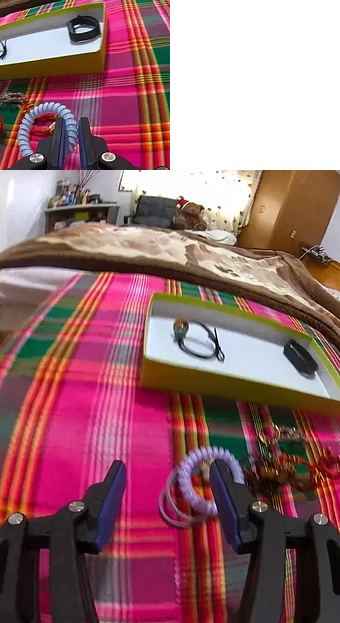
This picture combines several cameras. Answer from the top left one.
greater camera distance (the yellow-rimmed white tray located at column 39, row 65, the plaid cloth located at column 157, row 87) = The yellow-rimmed white tray
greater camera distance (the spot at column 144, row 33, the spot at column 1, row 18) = The spot at column 1, row 18
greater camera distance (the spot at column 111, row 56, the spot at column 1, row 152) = The spot at column 111, row 56
